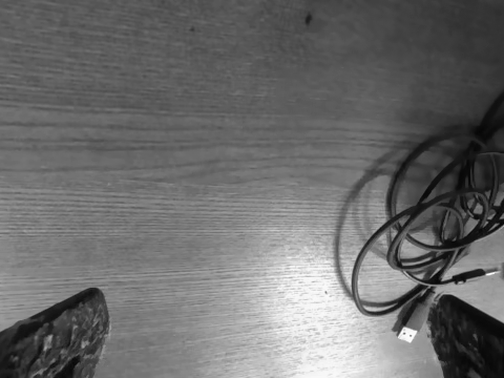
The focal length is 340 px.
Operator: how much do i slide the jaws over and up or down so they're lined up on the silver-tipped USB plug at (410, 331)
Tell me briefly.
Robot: Just 0.115 meters right and 0.165 meters down.
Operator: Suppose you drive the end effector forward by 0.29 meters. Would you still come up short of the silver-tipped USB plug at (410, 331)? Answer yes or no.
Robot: no
